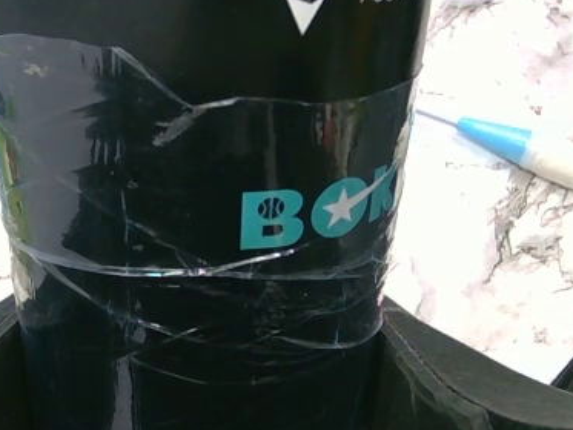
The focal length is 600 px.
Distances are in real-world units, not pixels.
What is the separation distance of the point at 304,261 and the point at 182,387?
2.5cm

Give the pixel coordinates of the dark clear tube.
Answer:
(195,140)

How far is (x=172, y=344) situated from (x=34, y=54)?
4.1 cm

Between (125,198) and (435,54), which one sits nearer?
(125,198)

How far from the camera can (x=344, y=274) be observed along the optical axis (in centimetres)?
8.5

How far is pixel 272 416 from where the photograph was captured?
8.9cm

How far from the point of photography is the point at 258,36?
0.207 feet

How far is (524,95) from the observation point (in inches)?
16.51

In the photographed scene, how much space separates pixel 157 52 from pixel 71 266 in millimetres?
33

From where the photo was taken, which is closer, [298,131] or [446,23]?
[298,131]

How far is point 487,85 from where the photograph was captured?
0.42m

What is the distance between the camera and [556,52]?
430 mm

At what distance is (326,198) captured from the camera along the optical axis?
7.6 centimetres

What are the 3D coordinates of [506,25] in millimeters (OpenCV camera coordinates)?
(156, -136, 442)

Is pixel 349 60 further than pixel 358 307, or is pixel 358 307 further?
pixel 358 307

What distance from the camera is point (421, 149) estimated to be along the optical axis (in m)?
0.41

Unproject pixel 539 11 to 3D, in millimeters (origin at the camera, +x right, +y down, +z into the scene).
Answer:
(180, -146, 445)
